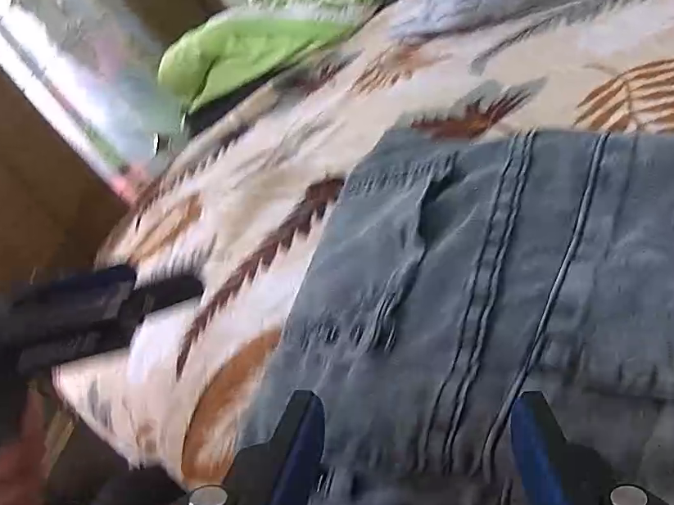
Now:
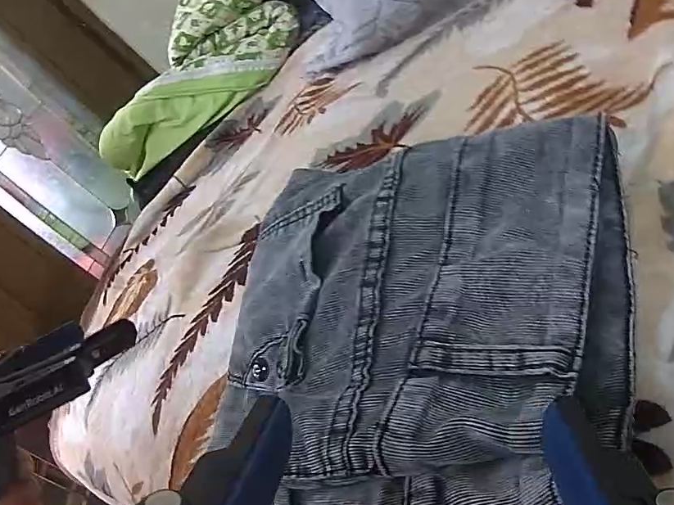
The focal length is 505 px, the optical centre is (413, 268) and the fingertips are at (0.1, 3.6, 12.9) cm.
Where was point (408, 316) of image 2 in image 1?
[528, 309]
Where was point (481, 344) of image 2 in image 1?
[610, 355]
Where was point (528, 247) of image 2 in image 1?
[662, 262]
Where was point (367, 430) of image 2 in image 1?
[476, 428]
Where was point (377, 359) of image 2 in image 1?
[489, 349]
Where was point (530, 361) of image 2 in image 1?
[662, 383]
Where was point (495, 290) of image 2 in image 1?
[626, 299]
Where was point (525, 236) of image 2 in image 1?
[659, 249]
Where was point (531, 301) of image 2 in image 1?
[662, 319]
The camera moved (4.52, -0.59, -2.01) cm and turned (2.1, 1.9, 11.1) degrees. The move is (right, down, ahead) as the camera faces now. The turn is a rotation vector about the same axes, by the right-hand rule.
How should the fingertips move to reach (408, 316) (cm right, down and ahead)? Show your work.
In image 1: (528, 309)
Lens distortion: small
Without the rotation = (528, 309) rotated by (-2.1, -1.9, -11.1) degrees = (518, 306)
Shift in x = 518 - 408 = 110 px
Pixels from centre = 518 - 413 = 105 px
Depth = (focal length * move right - pixels from centre * move ahead) / shift = (505 * 4.52 - 105 * (-2.01)) / 110 = (2282.6 - (-211.05)) / 110 = 2493.65 / 110 = 22.7 cm
Right of the camera = (x - centre x) * depth / focal length = (408 - 413) * 22.7 / 505 = -0.2 cm
Down from the camera = (y - centre y) * depth / focal length = (316 - 268) * 22.7 / 505 = 2.2 cm
Offset = (right, down, depth) - fingertips = (-0.2, 2.2, 22.7) - (0.1, 3.6, 12.9) = (-0.3, -1.4, 9.8) cm
Is that point where the fingertips would close? no
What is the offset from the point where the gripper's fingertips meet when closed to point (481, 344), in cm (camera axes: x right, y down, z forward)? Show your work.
In image 1: (610, 355)
Lens distortion: too large to triangulate
Estimated depth ~ 19.1 cm
Right of the camera = (x - centre x) * depth / focal length = (481 - 413) * 19.1 / 505 = 2.6 cm
Down from the camera = (y - centre y) * depth / focal length = (344 - 268) * 19.1 / 505 = 2.9 cm
Offset = (right, down, depth) - fingertips = (2.6, 2.9, 19.1) - (0.1, 3.6, 12.9) = (2.5, -0.7, 6.2) cm
Is that point where the fingertips would close? no
